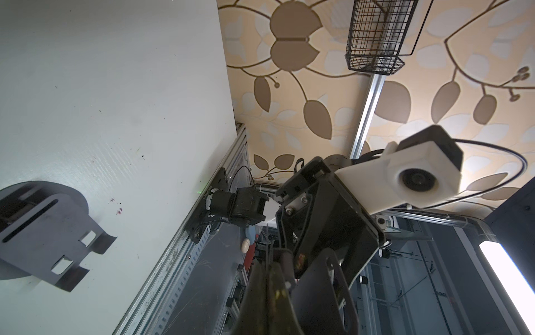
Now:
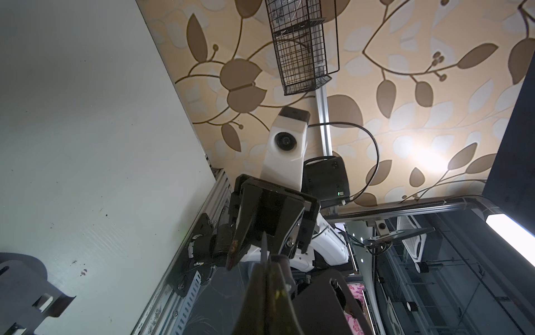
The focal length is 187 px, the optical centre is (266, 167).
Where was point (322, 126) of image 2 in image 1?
[365, 111]
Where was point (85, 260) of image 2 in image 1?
[121, 199]
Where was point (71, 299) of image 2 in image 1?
[113, 239]
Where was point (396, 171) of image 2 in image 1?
hidden
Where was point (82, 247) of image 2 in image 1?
[119, 186]
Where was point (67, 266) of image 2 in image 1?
[106, 203]
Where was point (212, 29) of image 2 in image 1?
out of view
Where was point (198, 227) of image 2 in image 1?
[216, 181]
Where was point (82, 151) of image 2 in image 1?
[125, 77]
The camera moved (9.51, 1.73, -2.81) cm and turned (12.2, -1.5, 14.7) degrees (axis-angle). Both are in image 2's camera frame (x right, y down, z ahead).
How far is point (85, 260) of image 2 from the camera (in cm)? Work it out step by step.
Match in image 1: (121, 199)
Lens distortion: small
With the camera's turn undone = (121, 199) rotated by (-12.2, 1.5, -14.7) degrees = (136, 279)
Parallax in x = 136 − 85 = 51 px
Pixels from centre = 136 − 266 = -130 px
Depth = (focal length × move right − pixels from centre × move ahead) / parallax = (187 × 9.51 − (-130) × (-2.81)) / 51 = (1778.37 − 365.3) / 51 = 1413.07 / 51 = 27.7 cm
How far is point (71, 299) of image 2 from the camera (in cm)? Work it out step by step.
Match in image 1: (113, 239)
Lens distortion: small, but non-square pixels can throw off triangulation
Estimated depth ≈ 23.4 cm
